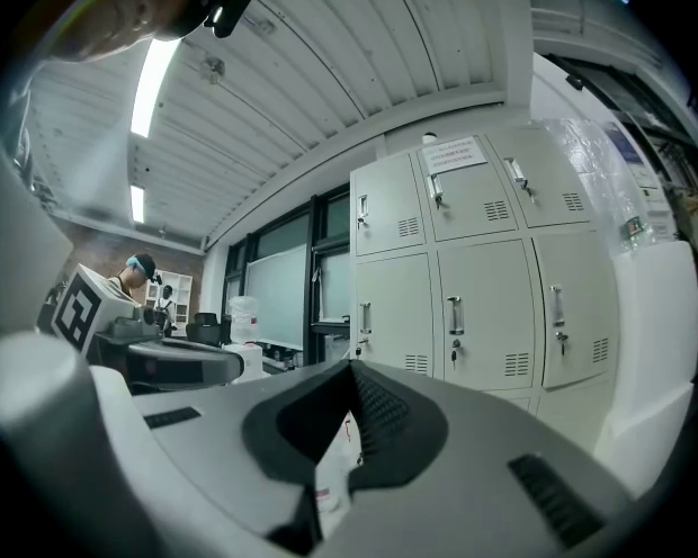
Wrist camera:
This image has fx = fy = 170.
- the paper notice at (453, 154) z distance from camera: 49 cm
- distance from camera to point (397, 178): 61 cm
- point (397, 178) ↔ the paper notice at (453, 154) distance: 23 cm
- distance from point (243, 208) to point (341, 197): 173 cm
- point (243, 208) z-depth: 244 cm
